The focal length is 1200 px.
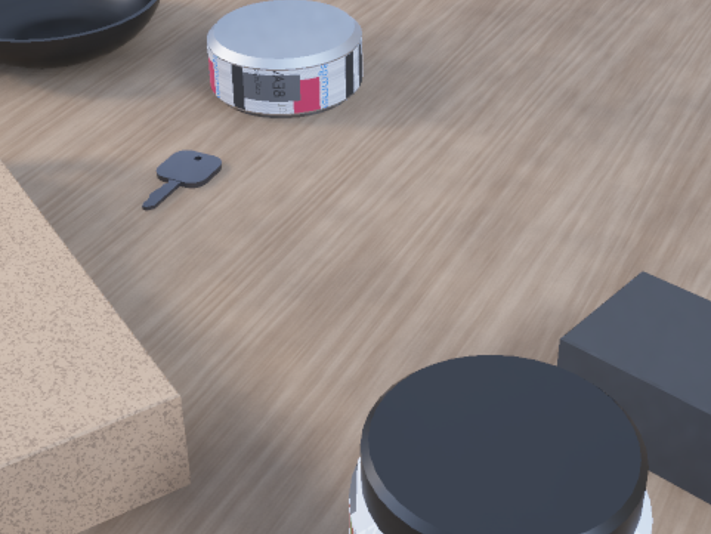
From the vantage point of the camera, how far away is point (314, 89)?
0.626m

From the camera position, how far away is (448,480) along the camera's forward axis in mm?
291

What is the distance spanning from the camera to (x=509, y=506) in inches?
11.19

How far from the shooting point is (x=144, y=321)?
1.627 feet

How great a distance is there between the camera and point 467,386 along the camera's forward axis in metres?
0.318

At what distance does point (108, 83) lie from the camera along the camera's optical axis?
0.673 meters

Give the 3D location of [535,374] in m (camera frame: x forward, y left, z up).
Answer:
(0.322, -0.048, -0.029)

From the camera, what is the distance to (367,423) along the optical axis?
12.15 inches

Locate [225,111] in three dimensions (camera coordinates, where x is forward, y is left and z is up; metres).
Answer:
(0.644, 0.070, 0.084)

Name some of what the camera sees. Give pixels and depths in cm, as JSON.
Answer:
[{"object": "bowl", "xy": [52, 8], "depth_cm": 74.5}, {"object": "can", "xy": [286, 58], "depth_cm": 61.7}, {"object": "key", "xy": [182, 175], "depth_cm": 58.5}]

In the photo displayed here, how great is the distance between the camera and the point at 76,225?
55.5cm
